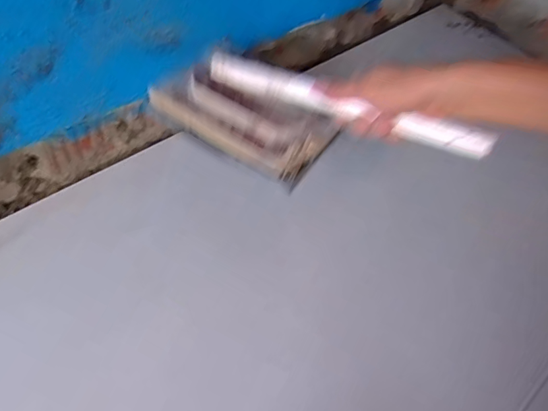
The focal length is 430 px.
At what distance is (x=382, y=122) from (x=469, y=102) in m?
0.082

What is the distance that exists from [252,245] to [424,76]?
46.5 centimetres

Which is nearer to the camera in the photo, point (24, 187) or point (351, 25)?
point (24, 187)

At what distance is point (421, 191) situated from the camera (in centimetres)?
82.7

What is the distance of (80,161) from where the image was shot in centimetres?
65.0

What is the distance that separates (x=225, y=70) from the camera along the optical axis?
0.535m

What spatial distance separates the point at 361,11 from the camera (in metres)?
0.967

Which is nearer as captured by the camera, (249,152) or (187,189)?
(249,152)

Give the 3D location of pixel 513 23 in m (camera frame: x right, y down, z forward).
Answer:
(0.609, -0.469, 1.170)

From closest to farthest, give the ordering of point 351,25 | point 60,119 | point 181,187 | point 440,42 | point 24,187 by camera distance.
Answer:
point 60,119, point 24,187, point 181,187, point 351,25, point 440,42

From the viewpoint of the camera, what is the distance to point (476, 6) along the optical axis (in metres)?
1.172

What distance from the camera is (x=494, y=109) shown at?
1.380 ft

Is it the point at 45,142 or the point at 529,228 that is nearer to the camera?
the point at 45,142

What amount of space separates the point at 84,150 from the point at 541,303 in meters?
0.812

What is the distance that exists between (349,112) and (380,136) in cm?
4.2

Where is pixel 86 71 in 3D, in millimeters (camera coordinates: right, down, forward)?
(-245, -175, 530)

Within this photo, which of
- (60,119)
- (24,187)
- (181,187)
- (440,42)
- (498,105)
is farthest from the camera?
(440,42)

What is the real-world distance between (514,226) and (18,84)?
805 mm

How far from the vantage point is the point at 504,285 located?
2.680ft

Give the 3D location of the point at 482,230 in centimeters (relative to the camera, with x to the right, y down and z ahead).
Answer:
(37.0, 4.5, 81.4)

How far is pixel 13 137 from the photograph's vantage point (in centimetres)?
51.4

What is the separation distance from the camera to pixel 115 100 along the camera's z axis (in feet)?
1.995

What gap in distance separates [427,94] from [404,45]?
0.829 meters
